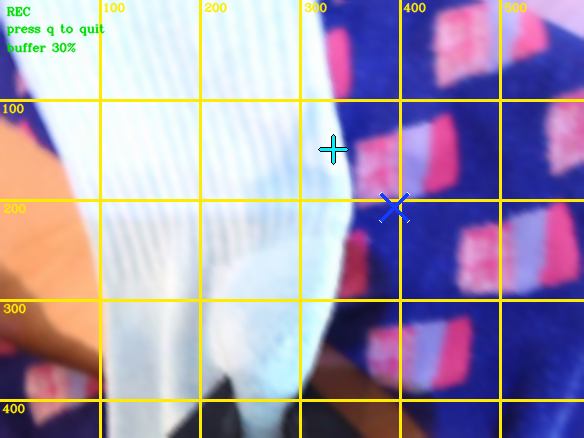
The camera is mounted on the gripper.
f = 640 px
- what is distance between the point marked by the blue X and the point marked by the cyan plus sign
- roughly 0.018 metres
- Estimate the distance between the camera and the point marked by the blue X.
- I'd say 0.138 metres.
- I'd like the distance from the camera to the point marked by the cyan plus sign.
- The depth is 0.136 metres.
